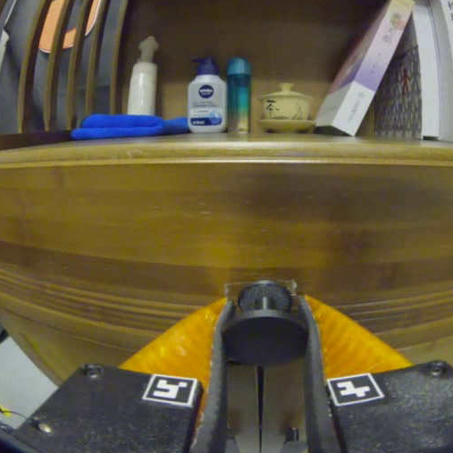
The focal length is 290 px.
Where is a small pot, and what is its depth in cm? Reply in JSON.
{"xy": [283, 104], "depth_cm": 37.5}
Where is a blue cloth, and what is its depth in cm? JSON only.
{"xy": [164, 127], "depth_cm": 32.5}
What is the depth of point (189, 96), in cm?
40.5
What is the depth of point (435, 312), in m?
0.15
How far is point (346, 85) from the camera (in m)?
0.31
